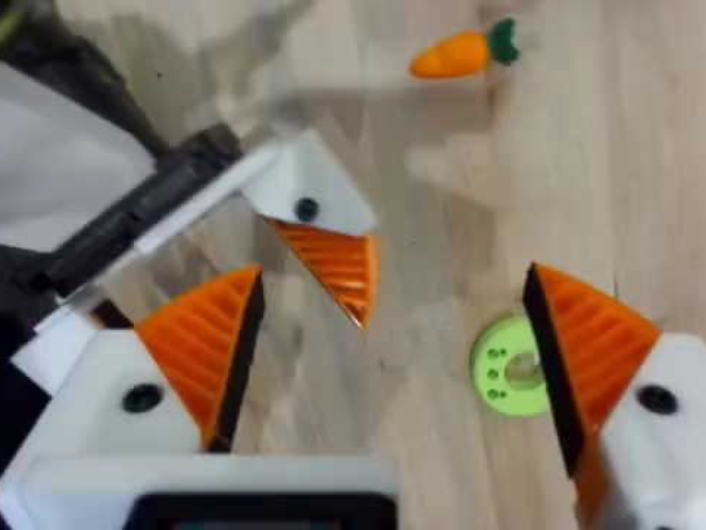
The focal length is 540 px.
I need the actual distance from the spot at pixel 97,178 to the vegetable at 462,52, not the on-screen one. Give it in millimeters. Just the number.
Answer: 261
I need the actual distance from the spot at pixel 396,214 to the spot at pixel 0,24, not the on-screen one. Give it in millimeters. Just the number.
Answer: 328
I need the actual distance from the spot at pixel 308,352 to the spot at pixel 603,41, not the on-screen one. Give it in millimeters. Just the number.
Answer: 337
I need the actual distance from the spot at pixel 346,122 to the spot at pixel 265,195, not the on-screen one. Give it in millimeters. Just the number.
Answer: 190
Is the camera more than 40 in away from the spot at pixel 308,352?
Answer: no
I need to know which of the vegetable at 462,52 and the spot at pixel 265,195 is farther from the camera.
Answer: vegetable at 462,52
